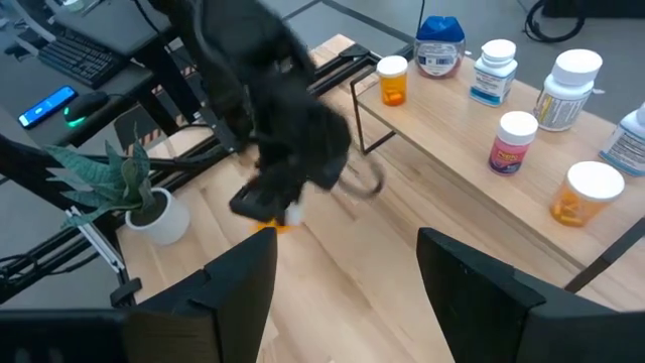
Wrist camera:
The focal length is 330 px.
The white cap at 578,62 is located 41 cm from the end effector's fingertips.
The pink bottle is located 35 cm from the end effector's fingertips.
